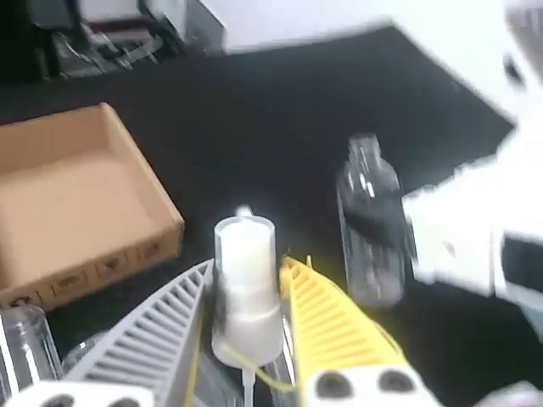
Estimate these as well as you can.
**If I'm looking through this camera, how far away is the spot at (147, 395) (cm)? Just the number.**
7.2

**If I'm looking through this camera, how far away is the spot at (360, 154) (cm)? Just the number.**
25.9

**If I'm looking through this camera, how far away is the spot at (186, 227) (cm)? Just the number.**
36.3

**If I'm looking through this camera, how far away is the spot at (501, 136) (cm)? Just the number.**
56.9

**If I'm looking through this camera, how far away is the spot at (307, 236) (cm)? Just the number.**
38.6

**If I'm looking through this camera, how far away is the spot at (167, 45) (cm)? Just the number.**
145.7

